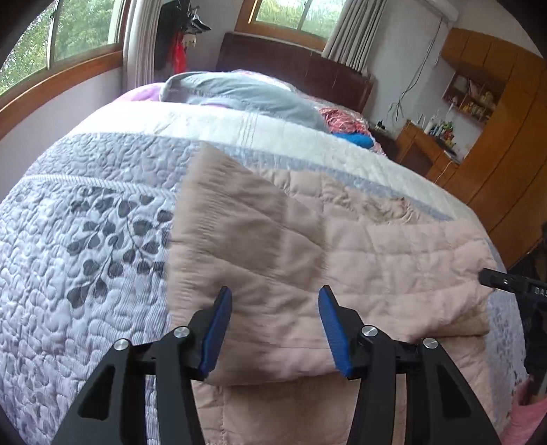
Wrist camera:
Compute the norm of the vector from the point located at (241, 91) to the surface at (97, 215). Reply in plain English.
They're about 0.712 m apart.
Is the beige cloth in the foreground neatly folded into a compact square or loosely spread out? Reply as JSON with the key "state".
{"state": "loosely spread out"}
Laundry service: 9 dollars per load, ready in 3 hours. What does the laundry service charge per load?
9 dollars
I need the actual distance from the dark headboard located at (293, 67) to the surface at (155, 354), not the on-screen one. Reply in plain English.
Roughly 2.609 m.
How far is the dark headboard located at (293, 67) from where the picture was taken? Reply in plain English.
About 1.937 m from the camera.
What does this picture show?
A black gripper reaches toward a beige piece of cloth spread over a patterned bed, with windows and wooden furniture behind it.
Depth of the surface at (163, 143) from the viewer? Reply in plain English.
It's roughly 0.322 m from the lens.
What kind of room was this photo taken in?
A bedroom
